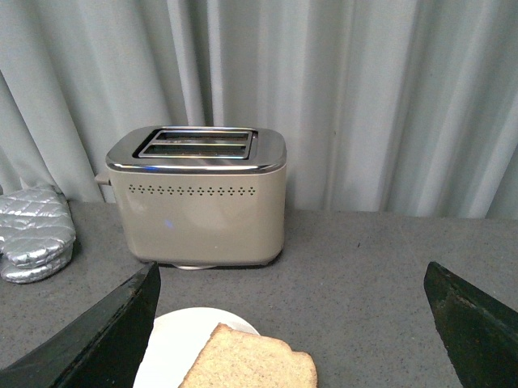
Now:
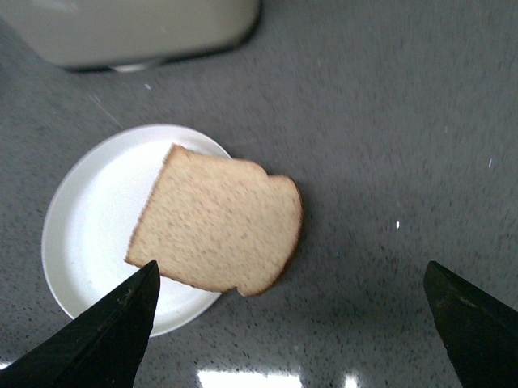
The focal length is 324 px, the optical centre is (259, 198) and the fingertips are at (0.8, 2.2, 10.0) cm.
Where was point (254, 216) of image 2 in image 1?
[281, 381]
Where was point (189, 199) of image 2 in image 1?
[229, 364]
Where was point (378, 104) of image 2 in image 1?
[364, 316]
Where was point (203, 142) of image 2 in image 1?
[240, 324]
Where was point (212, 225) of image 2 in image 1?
[247, 386]
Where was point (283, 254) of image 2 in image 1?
out of view
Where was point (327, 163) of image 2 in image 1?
[330, 353]
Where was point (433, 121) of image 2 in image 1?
[403, 331]
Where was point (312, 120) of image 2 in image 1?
[318, 321]
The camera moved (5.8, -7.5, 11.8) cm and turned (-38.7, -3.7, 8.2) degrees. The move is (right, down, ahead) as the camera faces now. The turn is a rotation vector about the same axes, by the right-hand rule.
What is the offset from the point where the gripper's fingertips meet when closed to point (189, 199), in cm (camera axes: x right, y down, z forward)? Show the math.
Same point in image 1: (229, 364)
Lens distortion: small
Corrected for the turn = (229, 364) rotated by (38.7, 3.7, -8.2) degrees = (259, 133)
Parallax in x = 259 - 189 = 70 px
Pixels from centre = 259 - 259 = 0 px
Depth = (focal length · move right - pixels from centre · move ahead) / parallax = (324 · 5.8 - 0 · 11.8) / 70 = (1879.2 - 0) / 70 = 1879.2 / 70 = 26.8 cm
Right of the camera = (x - centre x) · depth / focal length = (189 - 259) · 26.8 / 324 = -5.8 cm
Down from the camera = (y - centre y) · depth / focal length = (199 - 198) · 26.8 / 324 = 0.1 cm
From the fingertips = (right, down, depth) - fingertips = (-5.8, 0.1, 26.8) - (0.8, 2.2, 10.0) = (-6.6, -2.1, 16.8) cm
Between the fingers? no
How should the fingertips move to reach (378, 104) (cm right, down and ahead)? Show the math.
Same point in image 1: (364, 316)
Lens distortion: small, but the point shifts too little to triangulate reliably
Depth by eye ≈ 29.9 cm
Right of the camera = (x - centre x) · depth / focal length = (378 - 259) · 29.9 / 324 = 11.0 cm
Down from the camera = (y - centre y) · depth / focal length = (104 - 198) · 29.9 / 324 = -8.7 cm
From the fingertips = (right, down, depth) - fingertips = (11.0, -8.7, 29.9) - (0.8, 2.2, 10.0) = (10.2, -10.9, 19.9) cm
Between the fingers? no
